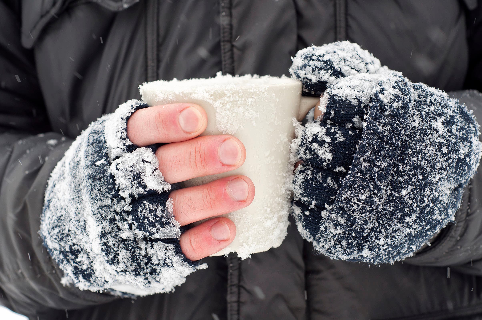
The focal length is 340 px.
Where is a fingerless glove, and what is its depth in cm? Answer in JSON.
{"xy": [113, 214], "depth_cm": 17.8}
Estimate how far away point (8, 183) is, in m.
0.251
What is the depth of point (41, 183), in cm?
24.4
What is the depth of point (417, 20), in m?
0.259
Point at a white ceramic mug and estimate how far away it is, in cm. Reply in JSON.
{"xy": [259, 139], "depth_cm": 16.5}
